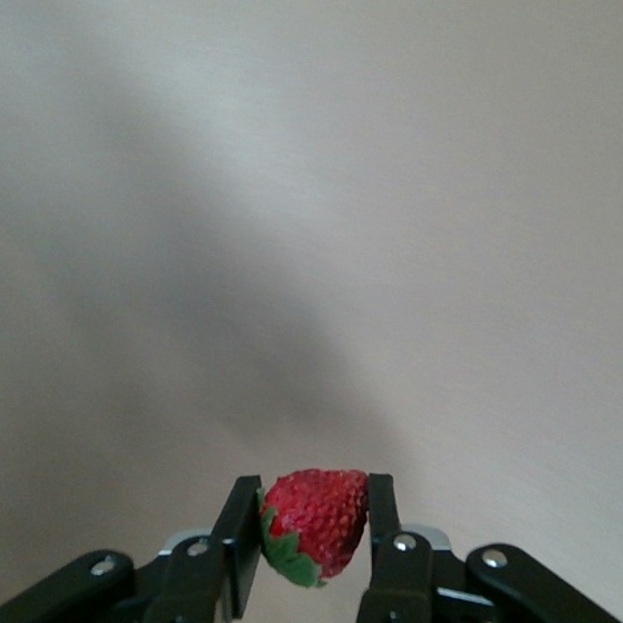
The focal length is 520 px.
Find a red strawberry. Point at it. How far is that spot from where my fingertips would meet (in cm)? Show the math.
Where the fingertips would meet: at (314, 508), depth ≈ 16.4 cm
Red strawberry: at (314, 521), depth ≈ 14.1 cm
Ahead = object depth − fingertip depth = 14.1 − 16.4 = -2.3 cm
Right of the fingertips ≈ 0.1 cm
Down from the fingertips ≈ -0.4 cm
Total distance = √(ahead² + right² + down²) = √((-2.3)² + 0.1² + (-0.4)²) = 2.3 cm
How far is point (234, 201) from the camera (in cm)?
25.2
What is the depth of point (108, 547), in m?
0.23
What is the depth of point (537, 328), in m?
0.23
